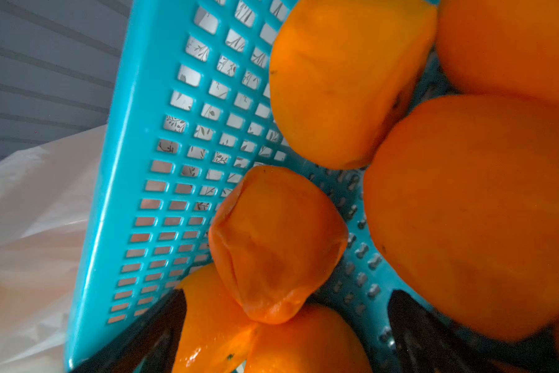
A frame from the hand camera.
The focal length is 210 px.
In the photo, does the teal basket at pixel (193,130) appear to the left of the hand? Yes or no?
Yes.
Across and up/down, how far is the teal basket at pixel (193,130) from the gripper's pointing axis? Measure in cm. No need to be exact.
5 cm left, 7 cm up.
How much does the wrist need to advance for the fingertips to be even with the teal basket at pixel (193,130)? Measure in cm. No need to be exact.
3 cm.
